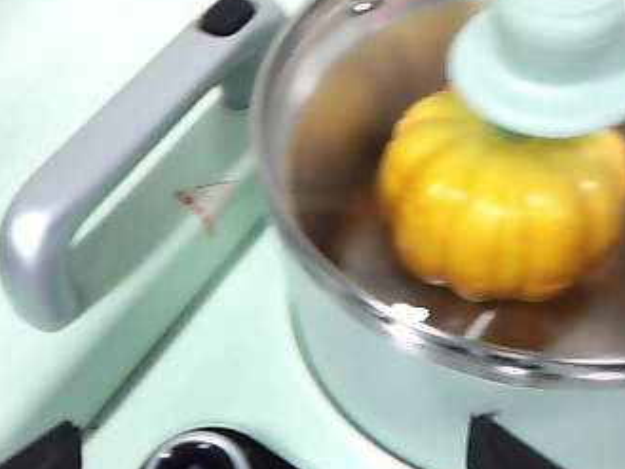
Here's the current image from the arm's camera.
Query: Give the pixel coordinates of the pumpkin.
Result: column 506, row 194
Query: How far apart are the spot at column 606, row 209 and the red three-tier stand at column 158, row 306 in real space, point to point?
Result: I'd need a view that shows the red three-tier stand, and this one doesn't.
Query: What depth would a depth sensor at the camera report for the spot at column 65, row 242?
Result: Close to 255 mm.
